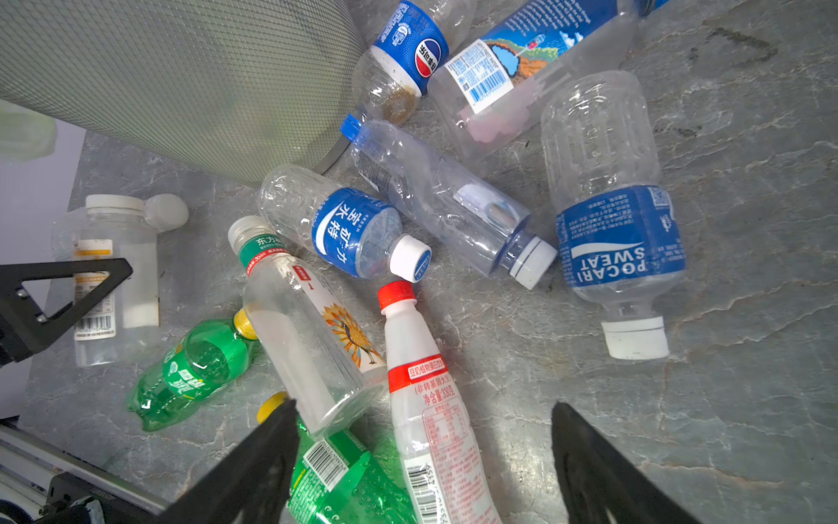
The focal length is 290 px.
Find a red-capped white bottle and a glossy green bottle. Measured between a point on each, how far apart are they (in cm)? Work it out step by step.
Red-capped white bottle: at (432, 426), depth ≈ 19.2 cm
Glossy green bottle: at (211, 357), depth ≈ 26.7 cm
Offset in the image plane ≈ 20.0 cm
Depth offset = 26.7 - 19.2 = 7.5 cm
Total distance = √(offset in the image plane² + depth offset²) = √(20.0² + 7.5²) = 21.4 cm
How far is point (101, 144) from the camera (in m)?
0.489
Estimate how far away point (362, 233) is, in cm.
21.8
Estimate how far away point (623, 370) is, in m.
0.204
